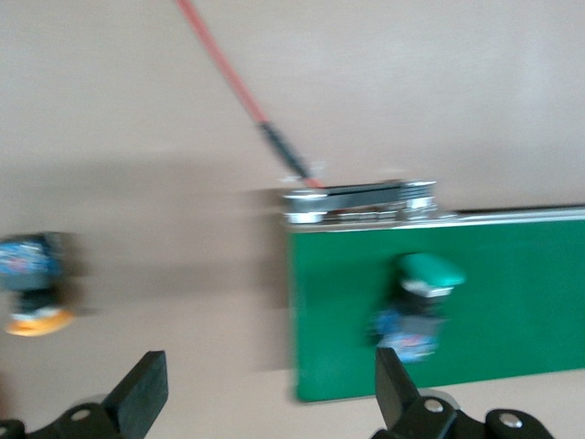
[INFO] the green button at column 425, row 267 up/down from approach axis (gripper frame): up 2.2 cm
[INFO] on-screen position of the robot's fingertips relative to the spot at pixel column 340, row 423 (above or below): above
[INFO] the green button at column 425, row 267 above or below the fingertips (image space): above
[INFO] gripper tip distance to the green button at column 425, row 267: 14.3 cm
